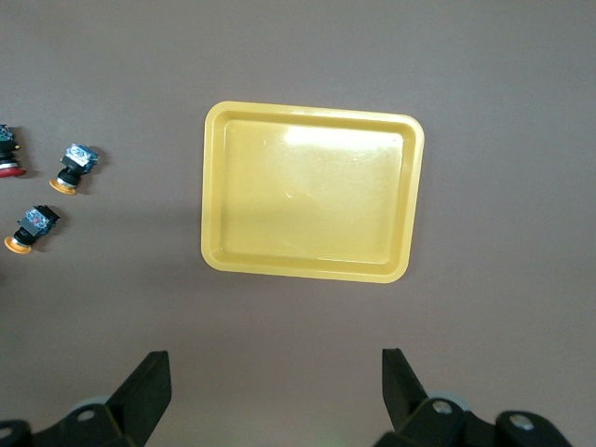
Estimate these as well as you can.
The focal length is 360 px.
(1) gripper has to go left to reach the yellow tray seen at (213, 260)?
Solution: yep
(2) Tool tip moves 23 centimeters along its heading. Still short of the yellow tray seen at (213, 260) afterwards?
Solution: yep
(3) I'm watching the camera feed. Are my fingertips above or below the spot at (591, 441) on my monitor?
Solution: above
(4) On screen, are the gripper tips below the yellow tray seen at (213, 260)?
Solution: yep
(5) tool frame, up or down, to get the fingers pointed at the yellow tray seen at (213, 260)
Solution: down
